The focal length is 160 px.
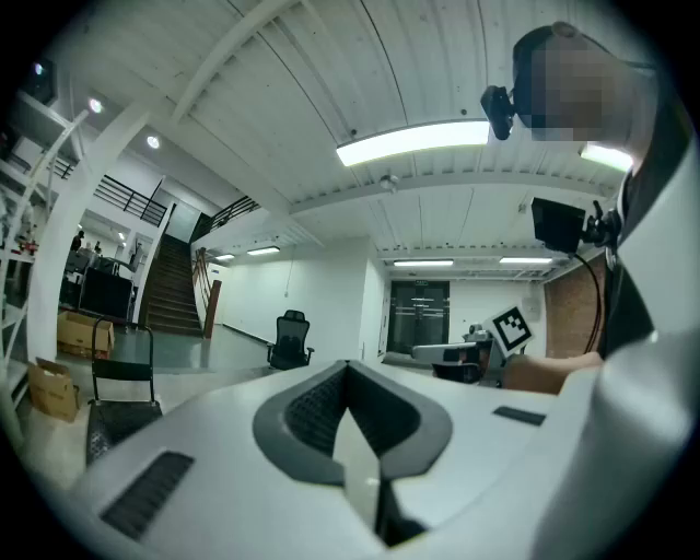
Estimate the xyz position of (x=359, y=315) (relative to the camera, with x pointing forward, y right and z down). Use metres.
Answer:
(2.852, 0.207, 0.627)

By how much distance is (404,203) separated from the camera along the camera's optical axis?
2190 mm

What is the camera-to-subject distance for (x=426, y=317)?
471.7 cm

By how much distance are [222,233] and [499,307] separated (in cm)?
801.9

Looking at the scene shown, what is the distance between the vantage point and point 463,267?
12.285ft

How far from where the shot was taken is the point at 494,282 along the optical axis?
4030 mm

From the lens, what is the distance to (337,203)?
210.5 centimetres

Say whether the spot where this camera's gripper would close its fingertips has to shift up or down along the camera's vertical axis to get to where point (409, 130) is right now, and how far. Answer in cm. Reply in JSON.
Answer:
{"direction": "up", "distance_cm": 110.2}

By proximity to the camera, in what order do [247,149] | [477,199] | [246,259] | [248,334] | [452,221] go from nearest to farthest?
[247,149] → [477,199] → [452,221] → [248,334] → [246,259]

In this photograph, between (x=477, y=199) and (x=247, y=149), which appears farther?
(x=477, y=199)

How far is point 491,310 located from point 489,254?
219.1 cm

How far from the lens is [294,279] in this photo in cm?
373.0

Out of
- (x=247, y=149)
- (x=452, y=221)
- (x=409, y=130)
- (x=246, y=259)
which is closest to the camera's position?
(x=409, y=130)

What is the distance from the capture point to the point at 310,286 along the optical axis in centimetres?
348.6

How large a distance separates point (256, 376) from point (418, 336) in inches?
172.34

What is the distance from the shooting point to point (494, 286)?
13.161 ft

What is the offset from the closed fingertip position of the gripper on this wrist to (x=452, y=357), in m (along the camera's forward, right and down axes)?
(0.112, 0.157, 0.069)

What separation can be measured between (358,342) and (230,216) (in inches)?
188.20

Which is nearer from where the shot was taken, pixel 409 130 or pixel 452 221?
pixel 409 130

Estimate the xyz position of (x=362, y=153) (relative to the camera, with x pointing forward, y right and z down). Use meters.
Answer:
(1.146, 0.122, -1.027)

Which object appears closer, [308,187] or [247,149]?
[247,149]

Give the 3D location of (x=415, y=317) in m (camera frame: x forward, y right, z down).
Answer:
(4.846, 2.097, 1.177)

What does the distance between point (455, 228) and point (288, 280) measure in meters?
3.660

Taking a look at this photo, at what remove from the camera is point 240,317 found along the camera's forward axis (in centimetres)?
427.1

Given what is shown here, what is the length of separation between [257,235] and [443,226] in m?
4.012

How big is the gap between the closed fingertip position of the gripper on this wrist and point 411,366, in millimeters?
4692

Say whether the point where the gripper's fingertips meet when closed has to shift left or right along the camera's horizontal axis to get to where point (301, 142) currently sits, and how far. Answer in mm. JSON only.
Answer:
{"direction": "left", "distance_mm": 501}
